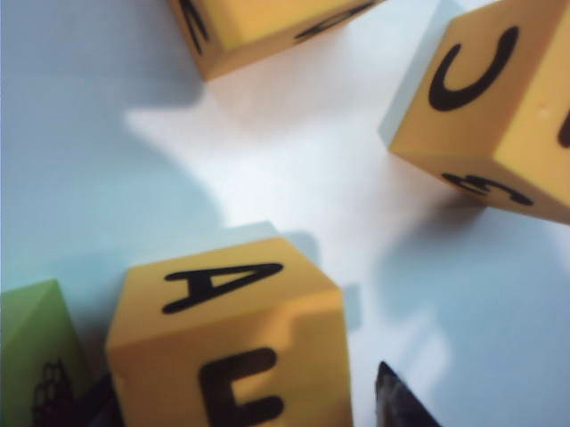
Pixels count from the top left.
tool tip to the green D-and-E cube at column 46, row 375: 4.7 cm
